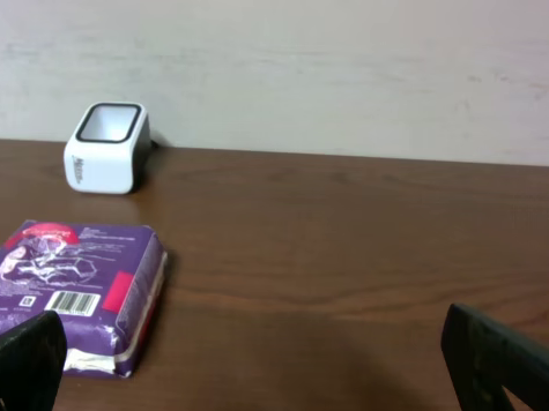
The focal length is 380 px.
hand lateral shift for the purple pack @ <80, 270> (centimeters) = left by 12.1
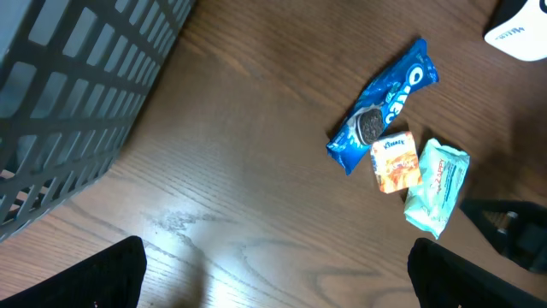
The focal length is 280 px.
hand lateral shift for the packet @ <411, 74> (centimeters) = right by 16.7
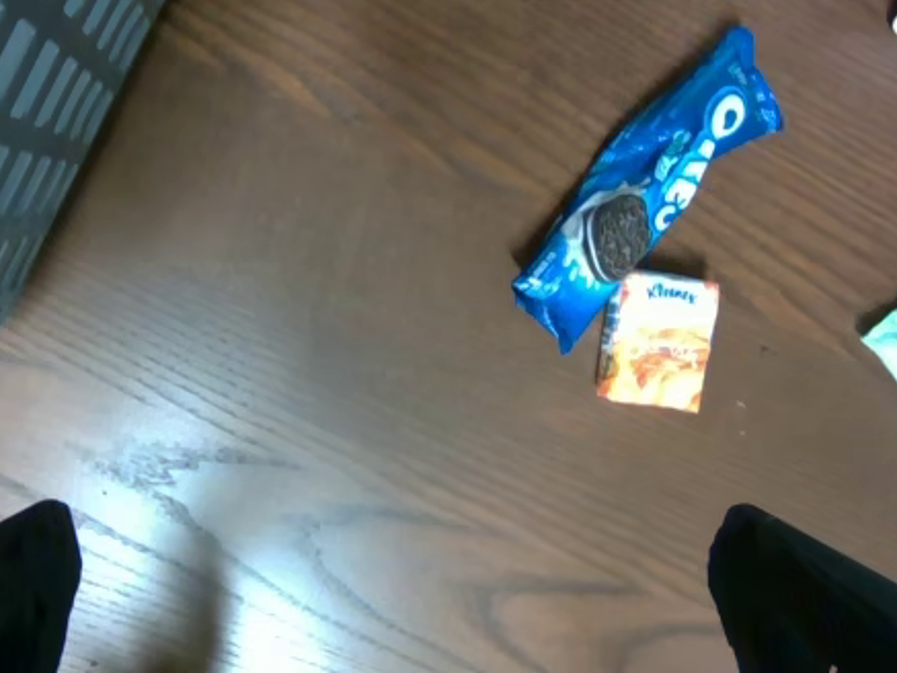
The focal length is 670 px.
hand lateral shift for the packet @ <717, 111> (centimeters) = right by 16.7
